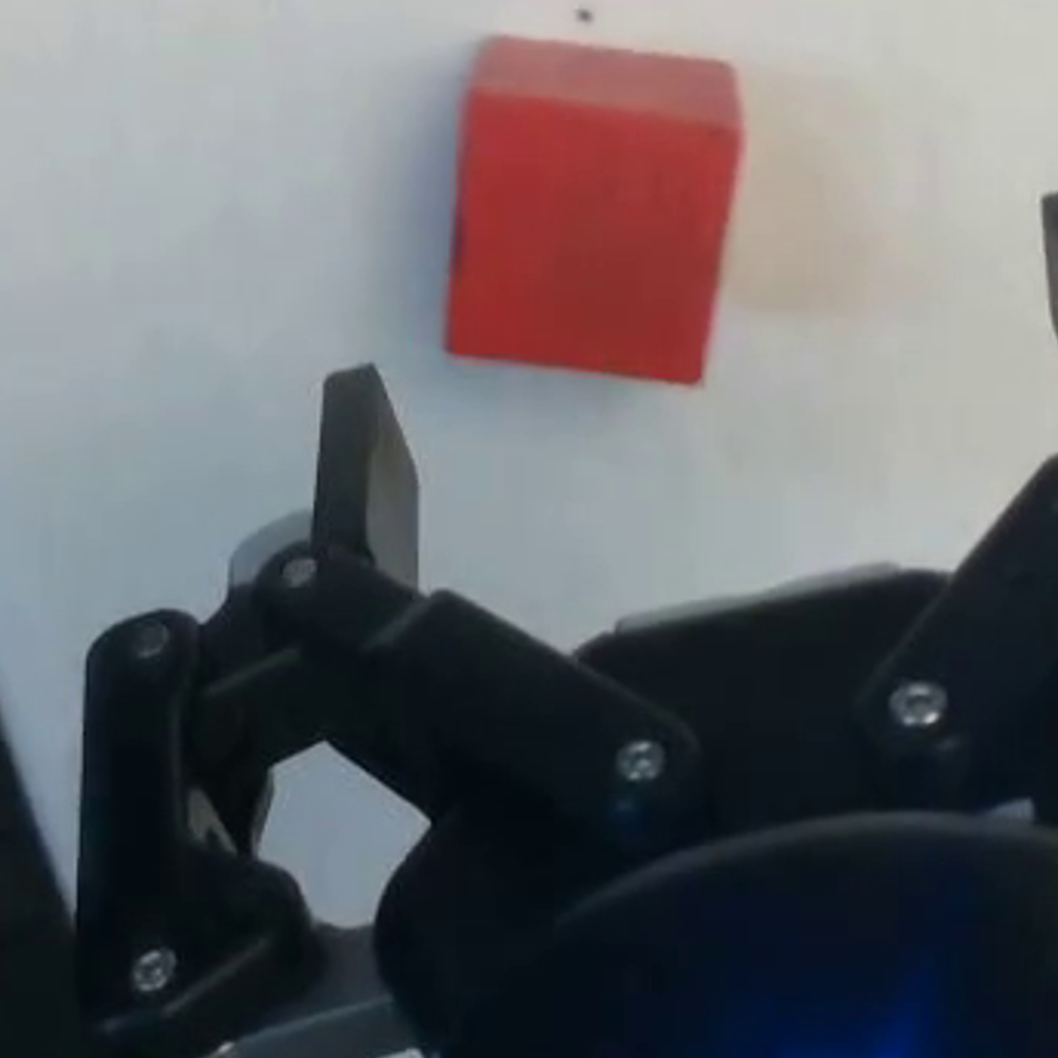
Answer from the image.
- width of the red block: 4.7 centimetres
